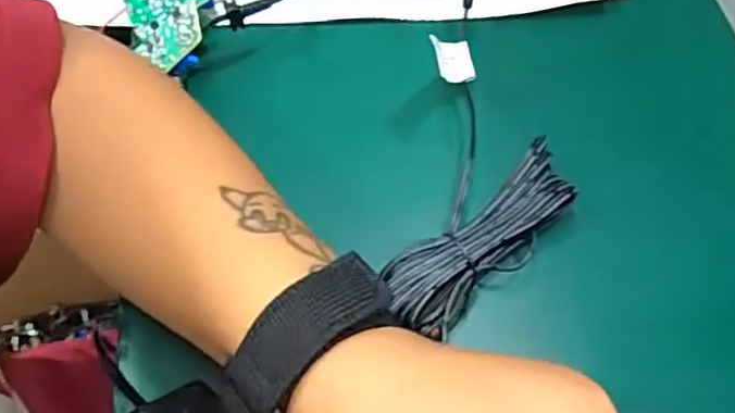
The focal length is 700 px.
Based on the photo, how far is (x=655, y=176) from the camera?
296mm

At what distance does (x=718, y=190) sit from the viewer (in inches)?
11.42

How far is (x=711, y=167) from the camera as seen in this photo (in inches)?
11.62

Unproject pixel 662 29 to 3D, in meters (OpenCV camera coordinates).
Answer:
(0.146, -0.087, 0.332)

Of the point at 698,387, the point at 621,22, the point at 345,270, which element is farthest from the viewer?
the point at 621,22

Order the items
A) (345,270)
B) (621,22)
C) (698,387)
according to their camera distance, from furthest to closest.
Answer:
(621,22)
(698,387)
(345,270)

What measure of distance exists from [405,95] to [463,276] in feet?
0.330

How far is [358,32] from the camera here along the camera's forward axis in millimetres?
354

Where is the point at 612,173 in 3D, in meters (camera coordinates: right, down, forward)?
(0.108, -0.015, 0.301)

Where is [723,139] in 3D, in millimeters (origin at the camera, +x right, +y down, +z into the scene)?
(159, -30, 300)

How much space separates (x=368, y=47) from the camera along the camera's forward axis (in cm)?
34.8

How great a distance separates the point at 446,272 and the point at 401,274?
1.8 cm

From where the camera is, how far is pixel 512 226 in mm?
271

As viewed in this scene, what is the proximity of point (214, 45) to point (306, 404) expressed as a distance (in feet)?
0.727

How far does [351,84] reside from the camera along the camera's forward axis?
33.9 centimetres

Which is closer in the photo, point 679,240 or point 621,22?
point 679,240

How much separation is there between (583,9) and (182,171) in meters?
0.214

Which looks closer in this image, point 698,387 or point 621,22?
point 698,387

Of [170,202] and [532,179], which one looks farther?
[532,179]

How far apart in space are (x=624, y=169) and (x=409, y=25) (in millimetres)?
130

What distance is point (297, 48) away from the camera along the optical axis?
35.4 cm

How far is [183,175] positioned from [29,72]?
2.59 inches

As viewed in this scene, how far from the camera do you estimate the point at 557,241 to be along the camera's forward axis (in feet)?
0.937
